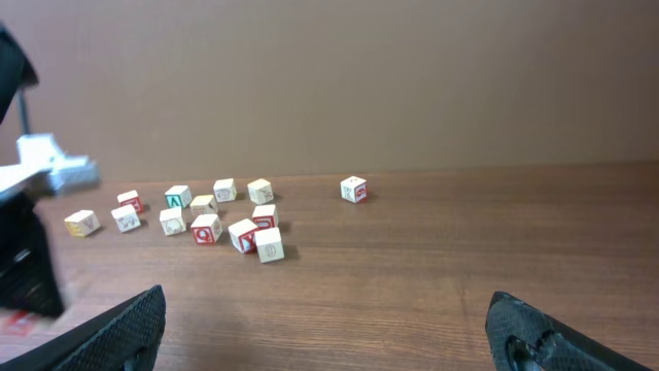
Input: Straight-line distance, the point at [443, 164] to the point at [522, 285]?
(A) 51.4 centimeters
(B) 30.6 centimeters
Output: B
Input: Tell me which of the point at [388, 256] and the point at [443, 164] is more distant from the lens.
(A) the point at [443, 164]
(B) the point at [388, 256]
Output: A
Input: Please tell me the depth of the point at [632, 24] as seen from the camera.
(A) 47.7 centimeters
(B) 23.3 centimeters
(C) 11.4 centimeters
Output: A
Input: Order the point at [522, 285] and the point at [253, 197] by distance to the camera: which is closest?
(A) the point at [522, 285]
(B) the point at [253, 197]
Output: A
